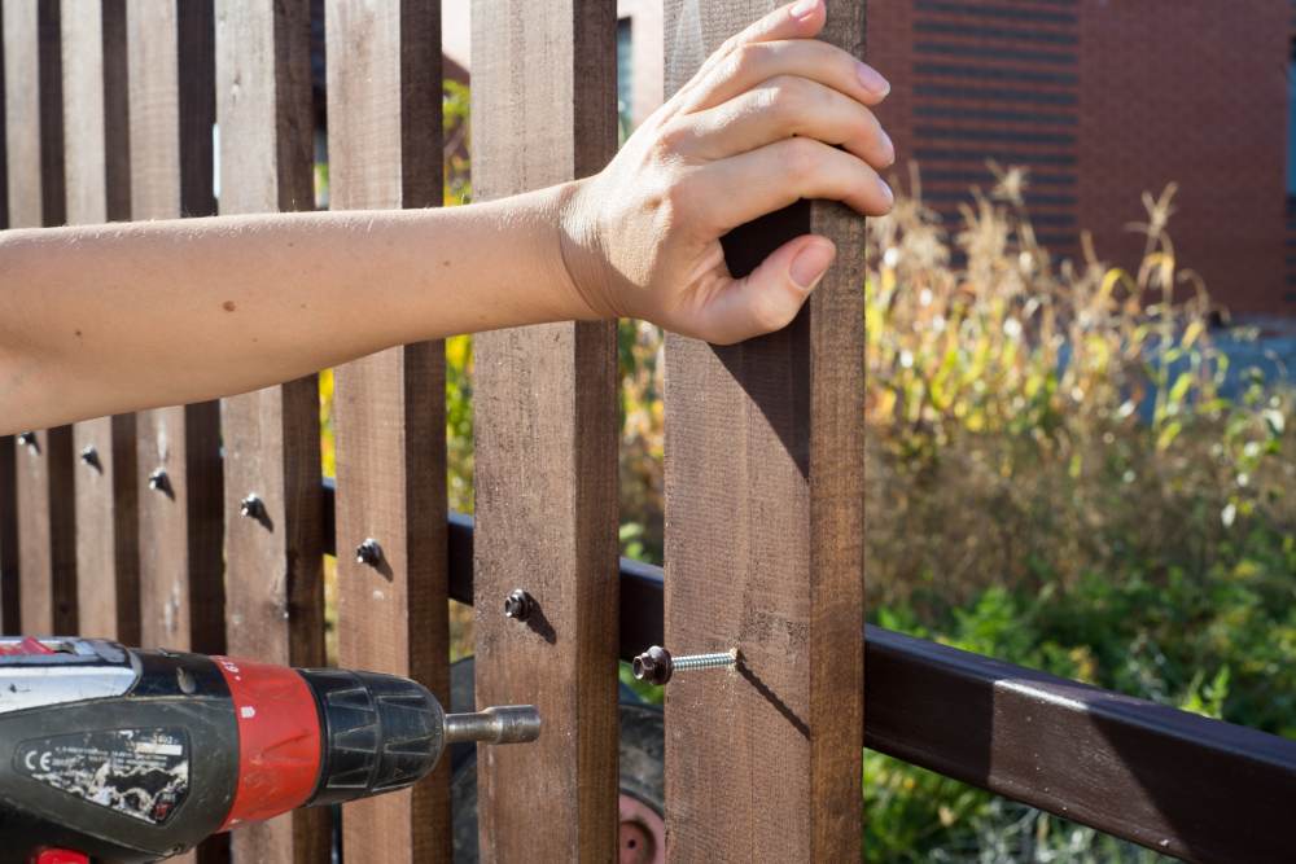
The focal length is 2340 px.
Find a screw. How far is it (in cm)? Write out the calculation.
Pixel: (669, 666)
Edges: (633, 667), (736, 657)
Span in the image = sqrt((736 - 633)^2 + (667 - 657)^2) = 103 px
Actual span: about 4.3 cm
Distance = focal length * actual span / span in the image = 2340 * 4.3 / 103 = 97.7 cm
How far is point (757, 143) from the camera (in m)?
0.873
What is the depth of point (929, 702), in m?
0.941
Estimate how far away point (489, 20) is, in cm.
110.1
